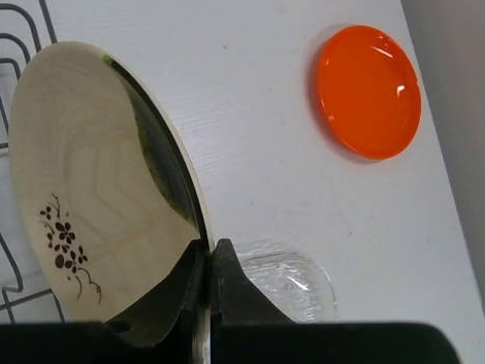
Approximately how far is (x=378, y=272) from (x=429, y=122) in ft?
0.679

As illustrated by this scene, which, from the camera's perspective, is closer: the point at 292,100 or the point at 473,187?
the point at 292,100

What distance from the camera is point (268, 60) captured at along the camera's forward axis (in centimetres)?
42.0

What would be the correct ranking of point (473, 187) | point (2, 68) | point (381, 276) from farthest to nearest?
point (473, 187), point (381, 276), point (2, 68)

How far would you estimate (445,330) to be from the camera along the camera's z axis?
1.629 feet

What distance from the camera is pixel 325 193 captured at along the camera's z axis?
17.11 inches

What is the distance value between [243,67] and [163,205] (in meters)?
0.268

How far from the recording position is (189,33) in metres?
0.382

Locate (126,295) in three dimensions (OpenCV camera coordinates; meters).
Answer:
(-0.059, 0.057, 0.202)

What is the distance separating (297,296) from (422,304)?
0.589 ft

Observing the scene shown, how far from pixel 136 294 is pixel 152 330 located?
0.443 feet

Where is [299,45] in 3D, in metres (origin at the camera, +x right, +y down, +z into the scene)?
(0.061, -0.146, 0.440)

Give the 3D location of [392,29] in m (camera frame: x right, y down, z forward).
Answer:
(0.184, -0.187, 0.510)

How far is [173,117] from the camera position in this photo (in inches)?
14.38

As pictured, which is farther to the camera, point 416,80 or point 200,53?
point 416,80

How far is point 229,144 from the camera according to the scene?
1.276 feet

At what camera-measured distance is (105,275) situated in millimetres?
209

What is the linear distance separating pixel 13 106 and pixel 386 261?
15.96 inches

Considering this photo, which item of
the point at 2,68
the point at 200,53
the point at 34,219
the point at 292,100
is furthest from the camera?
the point at 292,100

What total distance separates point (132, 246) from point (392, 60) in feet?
1.363

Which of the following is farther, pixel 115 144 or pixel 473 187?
pixel 473 187

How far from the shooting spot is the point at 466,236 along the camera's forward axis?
1.900 ft

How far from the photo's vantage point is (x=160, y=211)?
17.2 cm
